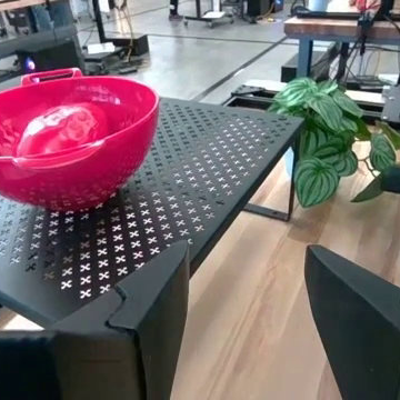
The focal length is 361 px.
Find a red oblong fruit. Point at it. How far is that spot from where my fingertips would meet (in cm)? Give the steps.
Where the fingertips would meet: pixel (249, 266), depth ≈ 11.0 cm
Red oblong fruit: pixel (59, 127), depth ≈ 24.1 cm
Forward = object depth − fingertip depth = 24.1 − 11.0 = 13.1 cm
Right of the fingertips ≈ -11.6 cm
Down from the fingertips ≈ -7.0 cm
Distance = √(forward² + right² + down²) = √(13.1² + (-11.6)² + (-7.0)²) = 18.8 cm
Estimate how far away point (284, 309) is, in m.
0.37
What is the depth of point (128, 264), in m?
0.23
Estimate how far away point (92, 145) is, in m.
0.21
